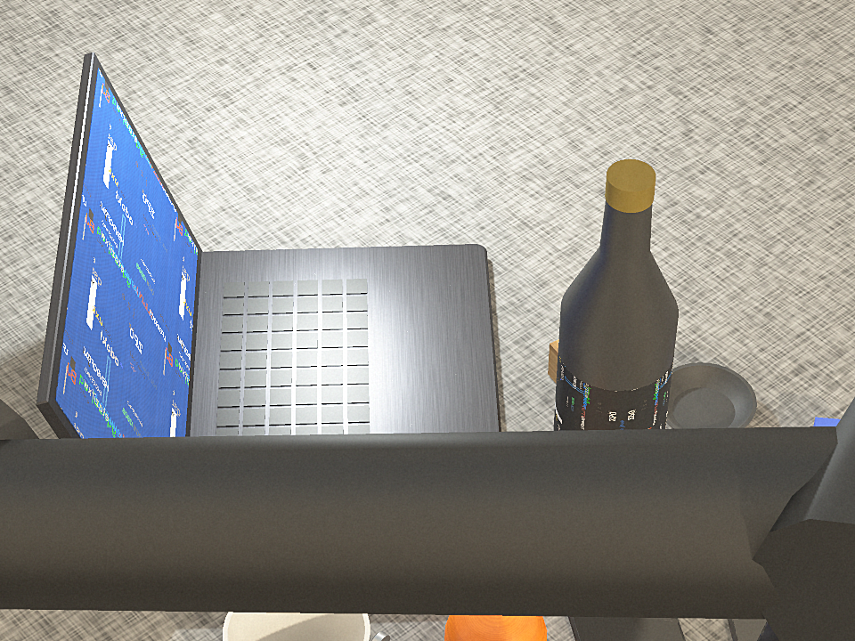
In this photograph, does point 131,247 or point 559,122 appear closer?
point 131,247

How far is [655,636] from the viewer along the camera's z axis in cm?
133.4

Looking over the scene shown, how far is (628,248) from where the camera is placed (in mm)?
1238

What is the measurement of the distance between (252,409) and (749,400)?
0.36m

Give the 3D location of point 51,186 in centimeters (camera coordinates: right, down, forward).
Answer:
(-31.1, -11.1, 166.5)

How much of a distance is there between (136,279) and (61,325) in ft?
0.54

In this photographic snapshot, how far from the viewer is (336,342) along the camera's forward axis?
1.52 metres

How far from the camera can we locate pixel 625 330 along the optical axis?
126.5cm

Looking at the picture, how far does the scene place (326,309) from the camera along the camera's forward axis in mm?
1544

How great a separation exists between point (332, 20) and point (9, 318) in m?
0.45

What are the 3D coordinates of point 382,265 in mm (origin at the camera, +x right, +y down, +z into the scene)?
(-35, -43, 1579)

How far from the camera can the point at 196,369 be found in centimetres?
150.2

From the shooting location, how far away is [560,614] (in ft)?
2.43

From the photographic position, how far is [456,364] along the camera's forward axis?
1504 mm

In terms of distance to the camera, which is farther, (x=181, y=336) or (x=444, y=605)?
(x=181, y=336)

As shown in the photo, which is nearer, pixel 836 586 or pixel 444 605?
pixel 836 586

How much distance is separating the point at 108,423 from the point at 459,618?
25.8 cm

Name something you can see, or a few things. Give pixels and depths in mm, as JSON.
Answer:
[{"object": "bowl", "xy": [709, 398], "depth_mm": 1489}]
